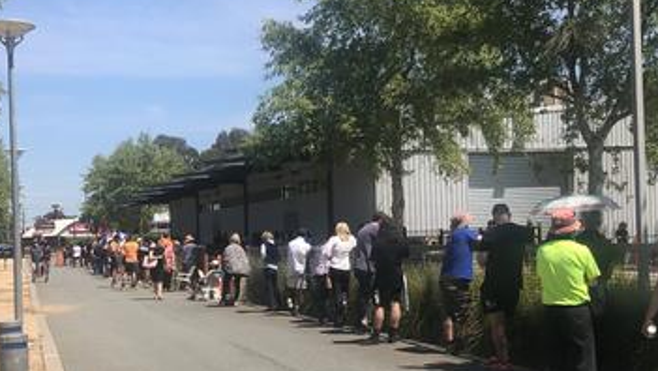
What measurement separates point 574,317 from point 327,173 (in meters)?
30.8

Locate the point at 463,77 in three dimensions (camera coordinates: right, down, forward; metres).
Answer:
(2.56, -2.05, 20.57)

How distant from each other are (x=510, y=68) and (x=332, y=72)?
502 inches

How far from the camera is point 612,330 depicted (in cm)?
1079

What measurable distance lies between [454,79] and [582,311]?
12.3 meters

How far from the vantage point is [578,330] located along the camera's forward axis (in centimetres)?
913

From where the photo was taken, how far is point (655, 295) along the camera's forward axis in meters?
9.21

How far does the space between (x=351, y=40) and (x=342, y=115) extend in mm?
2395

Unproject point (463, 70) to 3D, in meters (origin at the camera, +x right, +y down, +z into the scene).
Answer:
(2.52, -2.16, 20.30)

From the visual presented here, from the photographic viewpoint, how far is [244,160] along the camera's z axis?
1519 inches

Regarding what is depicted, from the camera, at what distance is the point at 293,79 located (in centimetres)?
3312

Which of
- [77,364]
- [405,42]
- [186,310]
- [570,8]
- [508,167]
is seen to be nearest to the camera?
[77,364]

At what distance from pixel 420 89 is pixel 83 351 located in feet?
49.6

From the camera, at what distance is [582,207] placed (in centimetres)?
2146

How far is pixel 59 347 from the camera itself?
53.9 feet

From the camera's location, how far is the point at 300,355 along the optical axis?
1422 cm

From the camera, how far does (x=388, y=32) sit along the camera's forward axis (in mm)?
29817

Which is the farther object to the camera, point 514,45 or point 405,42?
point 405,42

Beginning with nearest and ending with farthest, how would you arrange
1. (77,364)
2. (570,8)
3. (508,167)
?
(77,364) → (570,8) → (508,167)

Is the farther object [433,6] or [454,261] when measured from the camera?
[433,6]

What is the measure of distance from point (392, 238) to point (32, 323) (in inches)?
378

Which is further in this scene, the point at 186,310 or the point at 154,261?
the point at 154,261

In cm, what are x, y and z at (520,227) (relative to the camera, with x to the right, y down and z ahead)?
(208, 46, 1190)
